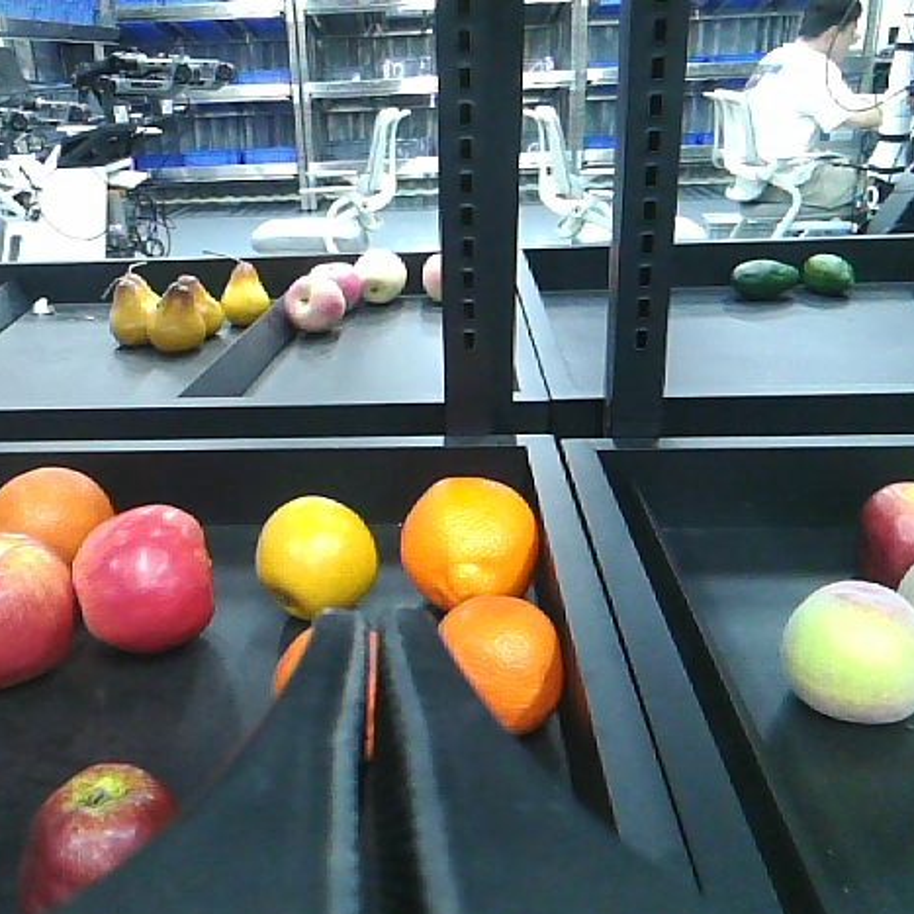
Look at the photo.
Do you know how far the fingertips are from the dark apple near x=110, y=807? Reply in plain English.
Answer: 320 mm away.
